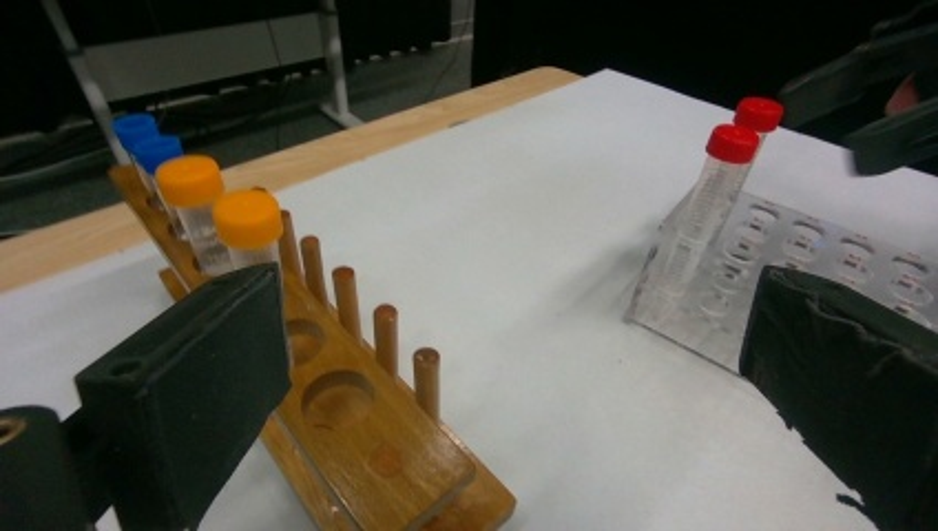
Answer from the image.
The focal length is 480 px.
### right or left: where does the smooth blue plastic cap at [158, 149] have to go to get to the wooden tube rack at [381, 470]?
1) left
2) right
2

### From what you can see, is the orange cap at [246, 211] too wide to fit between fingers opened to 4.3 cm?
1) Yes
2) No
2

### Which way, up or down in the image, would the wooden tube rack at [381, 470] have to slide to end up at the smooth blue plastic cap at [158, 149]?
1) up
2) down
1

